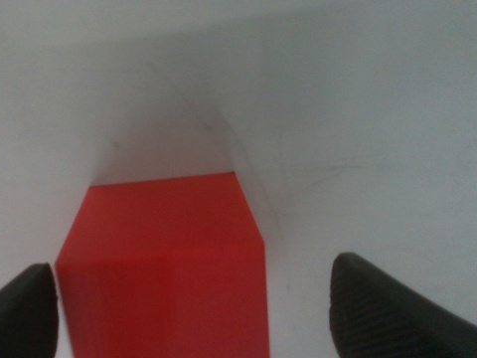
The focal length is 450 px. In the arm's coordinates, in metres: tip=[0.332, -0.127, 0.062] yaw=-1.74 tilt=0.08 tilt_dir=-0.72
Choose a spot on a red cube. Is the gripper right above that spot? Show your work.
Red cube: pixel (163, 261)
Spot straight below the gripper: (201, 289)
Offset right in the image: about -0.010 m
Offset up in the image: about 0.015 m
Image right, in the arm's axes = (cos(yaw), sin(yaw)) = (cos(-1.74), sin(-1.74)) = (-0.168, -0.986)
Image up, in the arm's axes = (-sin(yaw), cos(yaw)) = (0.986, -0.168)
Move = offset right * image right + offset up * image up = -0.010 * (-0.168, -0.986) + 0.015 * (0.986, -0.168) = (0.016, 0.007) m
New position = tip + move = (0.332, -0.127) + (0.016, 0.007) = (0.348, -0.120) m
Distance to move = sqrt(0.016^2 + 0.007^2) = 0.017 m
Lined up (within 0.02 m)? 0.017 < 0.02, so yes
